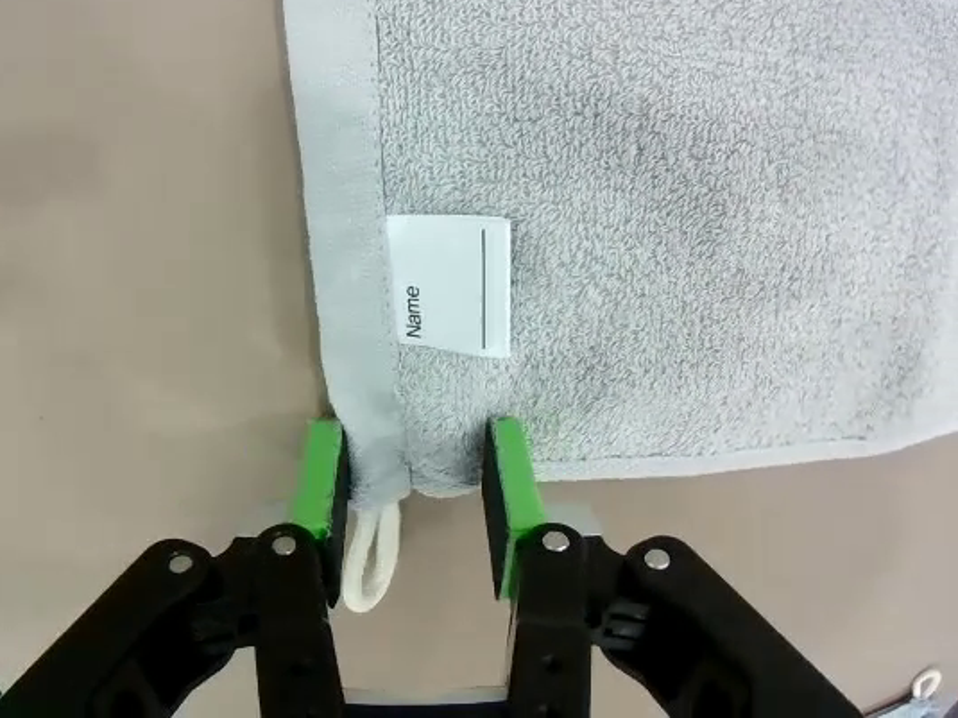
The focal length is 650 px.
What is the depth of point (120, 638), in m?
0.082
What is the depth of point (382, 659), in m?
0.198
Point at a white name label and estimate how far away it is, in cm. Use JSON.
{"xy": [448, 287], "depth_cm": 14.5}
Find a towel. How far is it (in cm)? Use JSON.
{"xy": [409, 459], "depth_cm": 16.1}
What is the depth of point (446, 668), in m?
0.199
